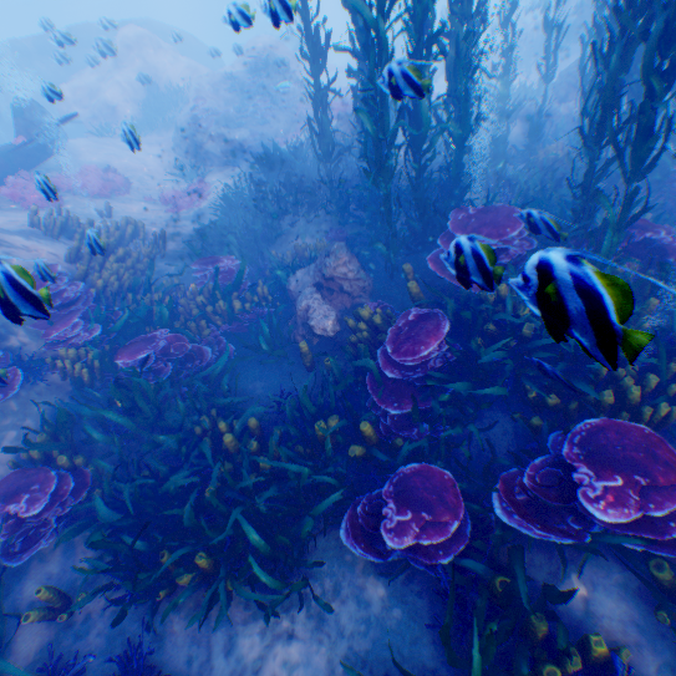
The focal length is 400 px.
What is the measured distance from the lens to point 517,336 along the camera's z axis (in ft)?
18.8

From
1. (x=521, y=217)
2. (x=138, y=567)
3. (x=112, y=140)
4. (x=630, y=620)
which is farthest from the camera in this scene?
(x=112, y=140)

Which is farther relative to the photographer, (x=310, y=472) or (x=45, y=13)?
(x=45, y=13)

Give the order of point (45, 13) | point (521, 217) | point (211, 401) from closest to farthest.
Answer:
point (521, 217), point (211, 401), point (45, 13)

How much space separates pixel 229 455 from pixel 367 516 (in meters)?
2.39

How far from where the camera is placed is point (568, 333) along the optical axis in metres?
1.56

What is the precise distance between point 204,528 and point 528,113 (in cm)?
1803

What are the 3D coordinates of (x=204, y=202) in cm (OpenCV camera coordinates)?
(-513, -518, 1511)

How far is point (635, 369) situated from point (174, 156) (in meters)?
21.2

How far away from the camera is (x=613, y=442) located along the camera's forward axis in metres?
3.98

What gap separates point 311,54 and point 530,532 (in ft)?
31.1

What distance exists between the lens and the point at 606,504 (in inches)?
142

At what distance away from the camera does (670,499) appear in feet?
11.9

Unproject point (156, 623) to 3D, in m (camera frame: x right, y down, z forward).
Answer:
(-2.09, 3.26, 4.41)

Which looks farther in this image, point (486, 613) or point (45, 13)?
point (45, 13)

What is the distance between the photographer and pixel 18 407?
253 inches

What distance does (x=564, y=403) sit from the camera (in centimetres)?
491

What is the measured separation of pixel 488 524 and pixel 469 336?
2.35 meters

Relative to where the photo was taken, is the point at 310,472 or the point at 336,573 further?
the point at 310,472

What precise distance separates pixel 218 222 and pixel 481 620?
10740 mm

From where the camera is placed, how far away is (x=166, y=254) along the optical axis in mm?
11068

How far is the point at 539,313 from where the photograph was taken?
5.36ft

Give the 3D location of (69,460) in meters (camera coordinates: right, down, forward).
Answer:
(-3.93, 1.78, 5.62)
